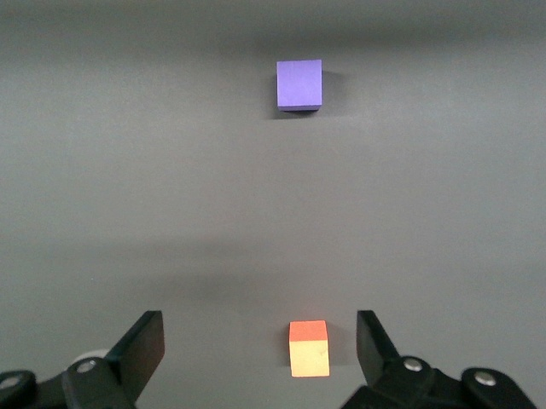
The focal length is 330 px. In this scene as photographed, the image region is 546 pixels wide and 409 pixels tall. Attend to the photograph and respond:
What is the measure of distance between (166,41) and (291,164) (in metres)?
0.270

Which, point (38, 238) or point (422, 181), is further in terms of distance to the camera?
point (38, 238)

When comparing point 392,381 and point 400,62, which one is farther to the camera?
point 400,62

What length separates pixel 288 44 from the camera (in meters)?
0.494

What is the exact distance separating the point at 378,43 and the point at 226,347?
0.555m

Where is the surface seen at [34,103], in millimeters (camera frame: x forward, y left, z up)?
(538, 396, 169)

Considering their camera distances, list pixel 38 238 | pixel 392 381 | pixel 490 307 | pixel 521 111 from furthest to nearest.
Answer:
pixel 38 238
pixel 490 307
pixel 521 111
pixel 392 381

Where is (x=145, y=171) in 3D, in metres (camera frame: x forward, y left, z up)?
(0.543, 0.214, 0.056)

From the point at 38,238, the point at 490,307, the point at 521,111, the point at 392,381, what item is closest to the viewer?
the point at 392,381

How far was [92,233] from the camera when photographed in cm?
56.8

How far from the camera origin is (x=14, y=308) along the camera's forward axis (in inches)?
23.76

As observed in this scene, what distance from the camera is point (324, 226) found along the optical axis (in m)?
0.535

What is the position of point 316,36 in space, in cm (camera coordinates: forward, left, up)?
(48.9, -6.1, 25.3)

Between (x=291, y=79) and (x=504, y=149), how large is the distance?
13.38 inches

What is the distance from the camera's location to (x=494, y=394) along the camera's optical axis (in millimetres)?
89

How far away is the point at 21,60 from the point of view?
1.732 ft

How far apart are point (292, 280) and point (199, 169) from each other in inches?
9.41

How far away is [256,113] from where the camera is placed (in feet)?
1.686

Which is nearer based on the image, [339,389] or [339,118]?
[339,118]

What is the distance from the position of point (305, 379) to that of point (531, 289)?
402mm

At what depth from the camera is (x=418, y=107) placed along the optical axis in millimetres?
495

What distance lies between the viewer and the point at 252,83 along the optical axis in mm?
507

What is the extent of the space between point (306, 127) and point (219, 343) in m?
0.402
